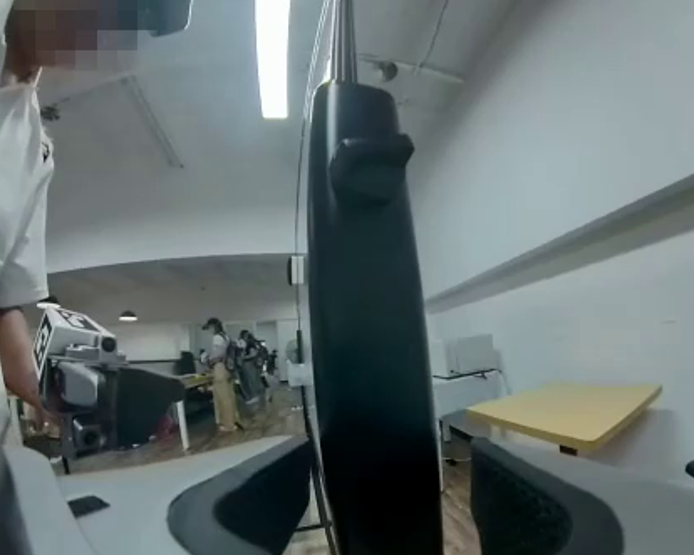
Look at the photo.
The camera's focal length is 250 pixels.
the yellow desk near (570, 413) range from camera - 0.53 m.
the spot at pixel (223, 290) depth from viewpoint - 5.22 m.
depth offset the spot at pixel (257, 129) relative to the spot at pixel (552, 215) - 1.44 m.
